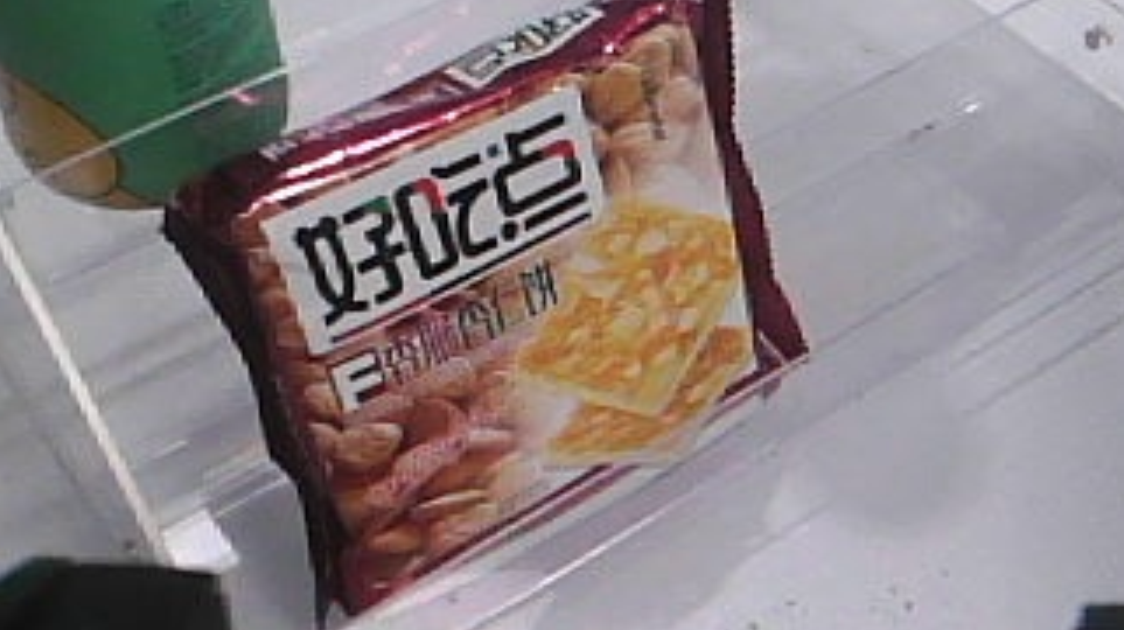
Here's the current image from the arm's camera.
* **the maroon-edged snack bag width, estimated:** 13.4 centimeters
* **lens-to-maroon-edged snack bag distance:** 39.9 centimeters
